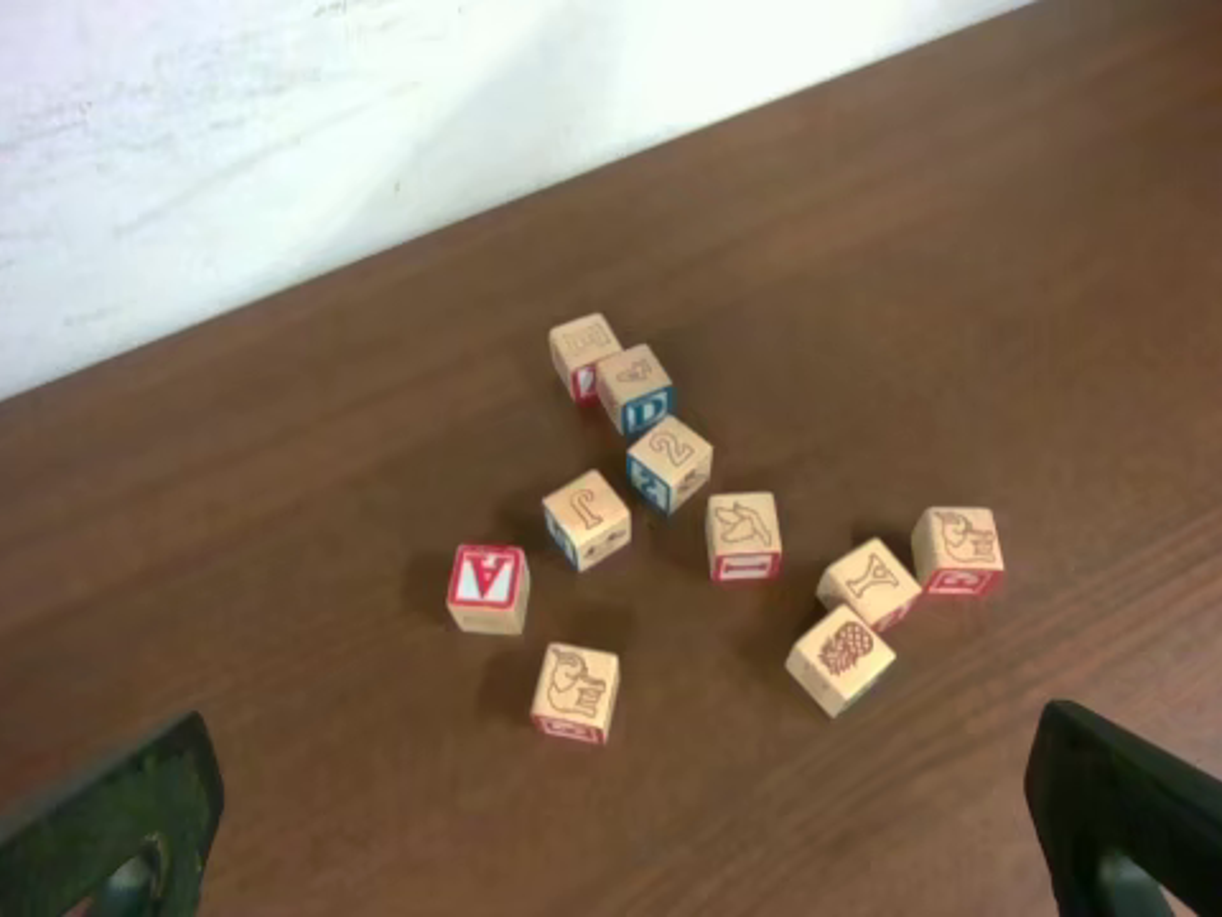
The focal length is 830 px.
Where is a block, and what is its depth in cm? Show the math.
Pixel: (579, 686)
Edges: (567, 738), (584, 651)
Size in the image = √((584 - 567)² + (738 - 651)²) = 89 px
Actual size ≈ 3.6 cm
Distance = focal length · actual size / size in the image = 830 · 3.6 / 89 = 33.6 cm
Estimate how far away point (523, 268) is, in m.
0.515
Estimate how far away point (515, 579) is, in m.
0.365
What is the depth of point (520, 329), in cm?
48.7
